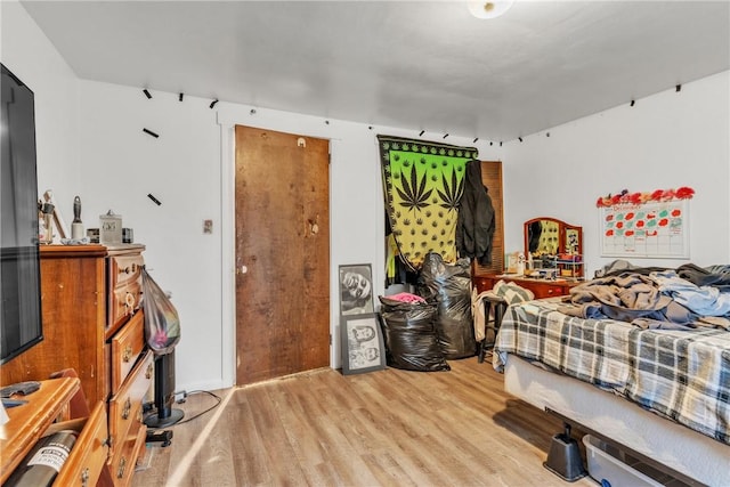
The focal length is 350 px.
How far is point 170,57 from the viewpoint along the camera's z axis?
220 centimetres

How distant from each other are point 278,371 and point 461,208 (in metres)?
2.50

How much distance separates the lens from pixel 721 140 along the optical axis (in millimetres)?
2521

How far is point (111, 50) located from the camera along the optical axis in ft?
6.96

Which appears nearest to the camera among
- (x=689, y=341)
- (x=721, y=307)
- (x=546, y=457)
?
(x=689, y=341)

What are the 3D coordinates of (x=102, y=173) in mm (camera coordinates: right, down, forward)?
(-1885, -499, 2539)

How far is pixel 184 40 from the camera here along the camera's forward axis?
2018 millimetres

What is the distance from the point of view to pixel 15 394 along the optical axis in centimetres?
89

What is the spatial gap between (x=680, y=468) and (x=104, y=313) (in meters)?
2.22

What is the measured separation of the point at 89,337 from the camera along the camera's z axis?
49.4 inches

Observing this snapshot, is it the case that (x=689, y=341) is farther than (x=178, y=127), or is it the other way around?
(x=178, y=127)

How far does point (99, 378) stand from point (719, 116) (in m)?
3.95

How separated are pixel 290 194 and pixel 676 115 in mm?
3152

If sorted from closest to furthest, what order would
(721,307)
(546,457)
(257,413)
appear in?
(721,307)
(546,457)
(257,413)

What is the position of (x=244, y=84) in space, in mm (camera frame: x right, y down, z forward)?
(-883, -1164, 2600)

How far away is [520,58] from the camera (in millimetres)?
2256

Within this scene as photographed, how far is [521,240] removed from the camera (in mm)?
4145

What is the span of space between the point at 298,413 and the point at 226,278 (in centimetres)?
120

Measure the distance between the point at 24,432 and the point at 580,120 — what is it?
4.22 m

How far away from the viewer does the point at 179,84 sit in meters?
2.60

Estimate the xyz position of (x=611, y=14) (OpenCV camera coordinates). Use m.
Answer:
(1.27, -1.18, 1.82)

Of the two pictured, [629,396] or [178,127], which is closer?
[629,396]

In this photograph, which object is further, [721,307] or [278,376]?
[278,376]
